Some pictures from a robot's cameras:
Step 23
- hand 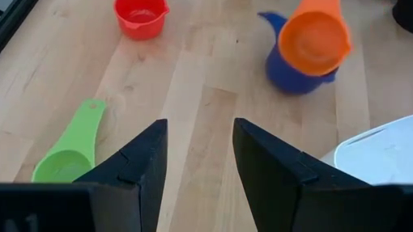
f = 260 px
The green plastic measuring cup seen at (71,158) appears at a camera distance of 29.5 cm.
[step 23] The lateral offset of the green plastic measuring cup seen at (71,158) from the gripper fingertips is 13.1 cm left.
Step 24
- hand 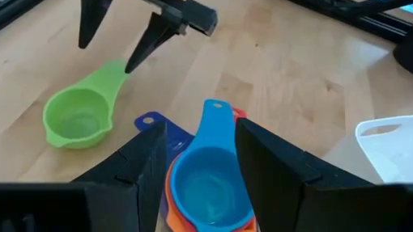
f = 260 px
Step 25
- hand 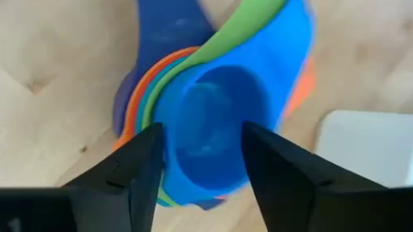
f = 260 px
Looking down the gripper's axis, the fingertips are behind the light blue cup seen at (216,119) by 2.4 cm.
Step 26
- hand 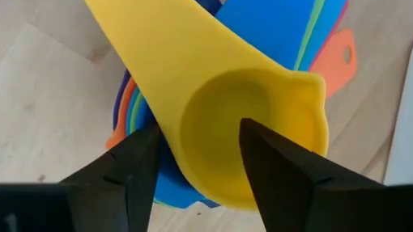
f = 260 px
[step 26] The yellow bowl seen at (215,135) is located 0.6 cm from the end effector's fingertips.
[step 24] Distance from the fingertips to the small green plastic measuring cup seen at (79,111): 21.6 cm.
